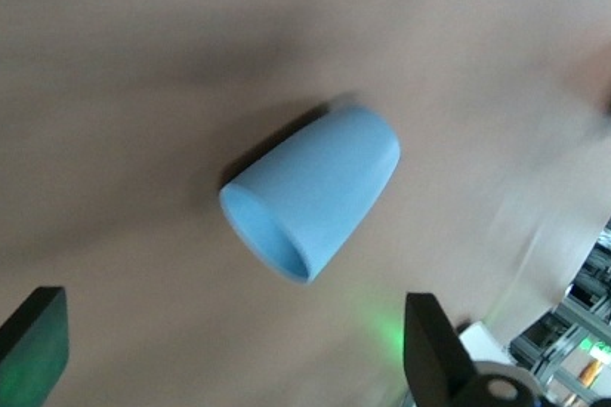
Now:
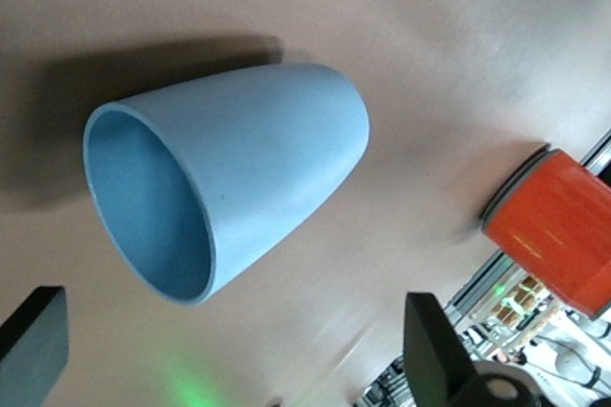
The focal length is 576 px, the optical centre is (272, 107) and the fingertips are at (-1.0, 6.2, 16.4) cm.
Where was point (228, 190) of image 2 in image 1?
[304, 215]
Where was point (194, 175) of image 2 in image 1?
[281, 214]
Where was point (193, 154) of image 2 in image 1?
[278, 202]
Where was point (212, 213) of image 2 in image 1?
[298, 233]
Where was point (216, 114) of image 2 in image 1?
[289, 171]
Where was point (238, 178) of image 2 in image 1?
[308, 207]
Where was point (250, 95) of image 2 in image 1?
[309, 147]
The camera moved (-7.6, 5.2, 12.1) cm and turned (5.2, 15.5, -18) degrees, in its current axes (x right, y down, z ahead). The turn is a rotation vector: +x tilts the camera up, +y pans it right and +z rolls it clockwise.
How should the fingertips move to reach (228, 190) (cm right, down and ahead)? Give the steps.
Same point in image 1: (304, 215)
Lens distortion: small
With the camera's turn undone = (304, 215) rotated by (-5.2, -15.5, 18) degrees = (102, 253)
Shift in x = 102 - 228 = -126 px
Pixels from centre = 102 - 272 = -170 px
Depth = (focal length · move right - pixels from centre · move ahead) / shift = (576 · (-7.6) - (-170) · 12.1) / (-126) = (-4377.6 - (-2057)) / (-126) = -2320.6 / (-126) = 18.4 cm
Right of the camera = (x - centre x) · depth / focal length = (228 - 272) · 18.4 / 576 = -1.4 cm
Down from the camera = (y - centre y) · depth / focal length = (190 - 107) · 18.4 / 576 = 2.7 cm
Offset = (right, down, depth) - fingertips = (-1.4, 2.7, 18.4) - (-1.0, 6.2, 16.4) = (-0.4, -3.5, 2.0) cm
Is that point where the fingertips would close? no
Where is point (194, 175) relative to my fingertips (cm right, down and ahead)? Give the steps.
Same point in image 1: (281, 214)
Lens distortion: small
With the camera's turn undone = (281, 214) rotated by (-5.2, -15.5, 18) degrees = (78, 246)
Shift in x = 78 - 194 = -116 px
Pixels from centre = 78 - 272 = -194 px
Depth = (focal length · move right - pixels from centre · move ahead) / shift = (576 · (-7.6) - (-194) · 12.1) / (-116) = (-4377.6 - (-2347.4)) / (-116) = -2030.2 / (-116) = 17.5 cm
Right of the camera = (x - centre x) · depth / focal length = (194 - 272) · 17.5 / 576 = -2.4 cm
Down from the camera = (y - centre y) · depth / focal length = (175 - 107) · 17.5 / 576 = 2.1 cm
Offset = (right, down, depth) - fingertips = (-2.4, 2.1, 17.5) - (-1.0, 6.2, 16.4) = (-1.4, -4.1, 1.1) cm
Is that point where the fingertips would close? no
